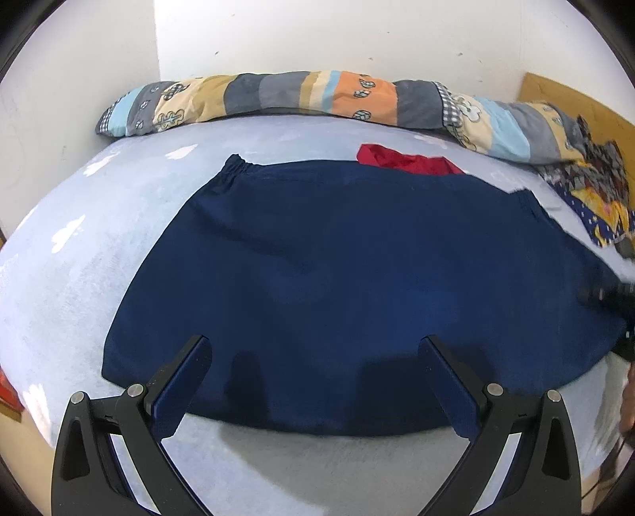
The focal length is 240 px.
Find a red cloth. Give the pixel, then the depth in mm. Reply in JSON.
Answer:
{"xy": [405, 161], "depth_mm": 336}

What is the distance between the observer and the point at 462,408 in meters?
0.064

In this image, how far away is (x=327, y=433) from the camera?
12.4 centimetres

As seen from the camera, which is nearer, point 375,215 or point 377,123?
point 375,215

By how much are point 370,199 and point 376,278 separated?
0.096m

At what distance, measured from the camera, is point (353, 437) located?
0.123 meters

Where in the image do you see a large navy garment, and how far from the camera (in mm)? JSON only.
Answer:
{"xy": [349, 278], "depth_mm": 178}

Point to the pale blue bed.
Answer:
(79, 254)

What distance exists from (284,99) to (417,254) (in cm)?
58.0

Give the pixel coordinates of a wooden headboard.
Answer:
[564,95]

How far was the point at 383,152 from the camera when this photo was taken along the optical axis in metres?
0.329

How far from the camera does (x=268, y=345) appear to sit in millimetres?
148

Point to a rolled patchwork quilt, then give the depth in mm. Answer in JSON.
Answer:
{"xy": [318, 99], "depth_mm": 531}

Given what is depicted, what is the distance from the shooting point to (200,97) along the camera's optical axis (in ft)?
1.786

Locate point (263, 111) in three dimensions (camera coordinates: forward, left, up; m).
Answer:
(0.582, 0.148, 0.440)

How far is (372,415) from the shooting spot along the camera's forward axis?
124 millimetres

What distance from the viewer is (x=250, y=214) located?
0.226 meters

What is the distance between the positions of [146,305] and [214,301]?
0.062 metres

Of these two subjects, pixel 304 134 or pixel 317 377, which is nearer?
pixel 317 377

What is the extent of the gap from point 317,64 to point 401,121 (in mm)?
657

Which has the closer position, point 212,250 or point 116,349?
point 116,349

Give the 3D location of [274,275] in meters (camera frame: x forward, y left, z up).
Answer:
(0.180, 0.030, -0.006)
